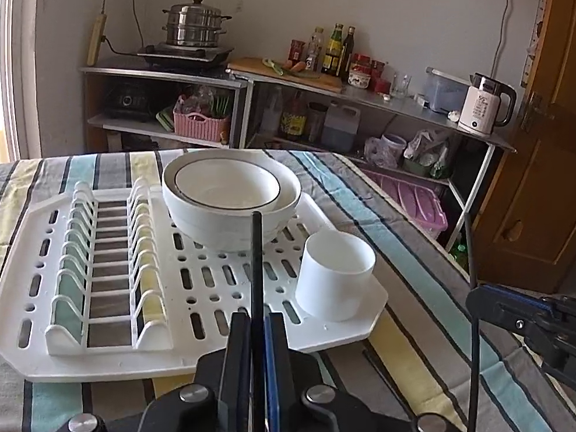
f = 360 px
the white holder cup, width
Answer in m.

0.064m

How far apart are the white holder cup located at (343, 276) and the white drying rack located at (103, 291) in real space, point to point in m?

0.225m

